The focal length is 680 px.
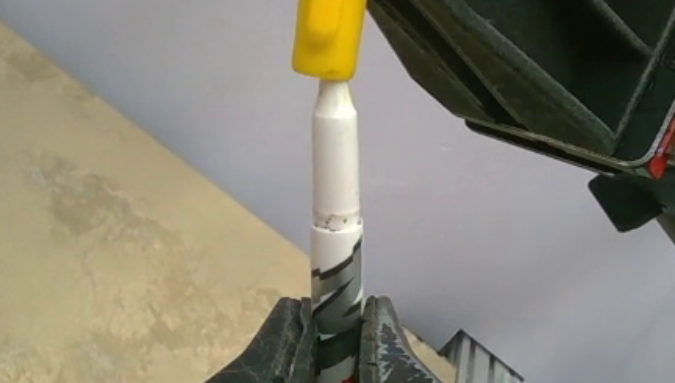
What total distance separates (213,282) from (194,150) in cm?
19.8

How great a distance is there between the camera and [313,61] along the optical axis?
0.354ft

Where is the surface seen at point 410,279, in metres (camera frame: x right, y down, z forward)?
(0.084, 0.100, 0.766)

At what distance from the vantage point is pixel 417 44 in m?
0.14

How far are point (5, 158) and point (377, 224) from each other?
1.214ft

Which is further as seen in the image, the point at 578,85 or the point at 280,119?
the point at 280,119

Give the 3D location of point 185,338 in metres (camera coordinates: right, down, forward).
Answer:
(-0.124, 0.120, 0.556)

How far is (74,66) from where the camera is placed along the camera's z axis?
0.76 metres

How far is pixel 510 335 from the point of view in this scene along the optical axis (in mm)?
766

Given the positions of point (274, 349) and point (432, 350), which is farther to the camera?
point (432, 350)

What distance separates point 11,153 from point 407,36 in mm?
541

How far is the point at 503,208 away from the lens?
2.308 feet

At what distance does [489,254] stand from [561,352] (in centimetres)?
15.1

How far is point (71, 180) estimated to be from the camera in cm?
61.1

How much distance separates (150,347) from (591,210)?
44.6 cm

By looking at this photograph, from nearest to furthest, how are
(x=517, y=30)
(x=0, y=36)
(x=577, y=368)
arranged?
(x=517, y=30), (x=0, y=36), (x=577, y=368)

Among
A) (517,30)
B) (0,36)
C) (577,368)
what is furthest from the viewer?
(577,368)

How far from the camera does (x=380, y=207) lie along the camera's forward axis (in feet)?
2.43

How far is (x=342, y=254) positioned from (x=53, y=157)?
0.56 meters

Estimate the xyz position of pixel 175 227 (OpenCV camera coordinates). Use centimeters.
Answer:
(-15.2, 3.4, 64.7)

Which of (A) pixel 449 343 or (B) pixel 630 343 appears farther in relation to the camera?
(A) pixel 449 343

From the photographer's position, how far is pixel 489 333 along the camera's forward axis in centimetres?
77.1

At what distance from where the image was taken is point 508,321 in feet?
2.49
